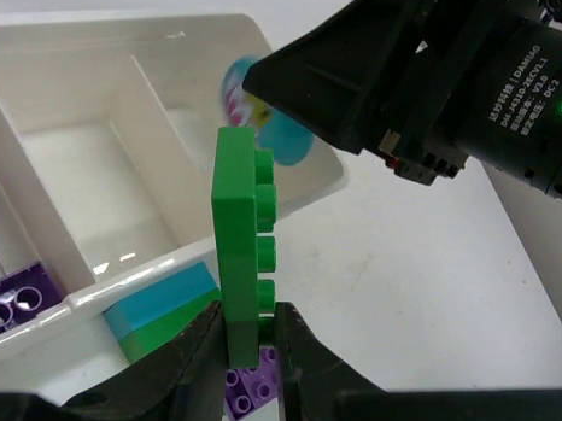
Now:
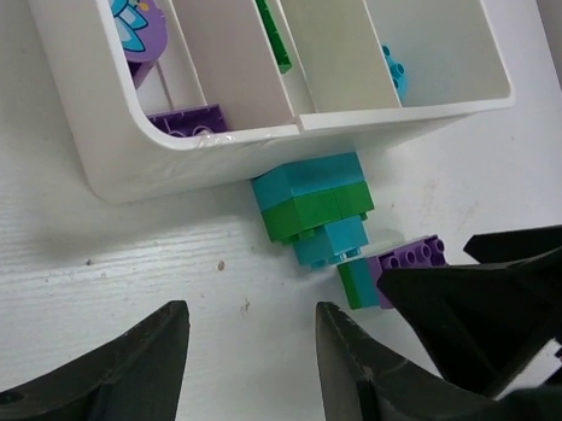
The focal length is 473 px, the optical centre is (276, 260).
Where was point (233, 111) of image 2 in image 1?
[56, 263]
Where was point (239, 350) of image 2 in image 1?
out of view
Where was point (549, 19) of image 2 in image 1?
hidden
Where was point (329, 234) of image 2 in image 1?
hidden
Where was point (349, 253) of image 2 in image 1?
hidden
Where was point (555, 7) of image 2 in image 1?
hidden
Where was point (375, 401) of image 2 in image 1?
on the gripper
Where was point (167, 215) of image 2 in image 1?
[10, 377]
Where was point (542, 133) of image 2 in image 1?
hidden
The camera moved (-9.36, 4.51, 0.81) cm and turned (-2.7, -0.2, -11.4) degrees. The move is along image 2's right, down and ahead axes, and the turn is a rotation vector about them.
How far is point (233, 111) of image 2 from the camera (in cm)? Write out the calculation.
In image 1: (56, 263)
Lens distortion: small
With the camera's turn undone = (56, 263) rotated by (2.7, 0.2, 11.4) degrees = (63, 197)
Shift in x = 63 - 233 = -170 px
Pixels from centre = 63 - 276 = -213 px
Depth = (focal length * move right - pixels from centre * move ahead) / shift = (473 * (-9.36) - (-213) * 0.81) / (-170) = (-4427.28 - (-172.53)) / (-170) = -4254.75 / (-170) = 25.0 cm
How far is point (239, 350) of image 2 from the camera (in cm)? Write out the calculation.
In image 1: out of view, so can't triangulate
Estimated depth ≈ 25.6 cm
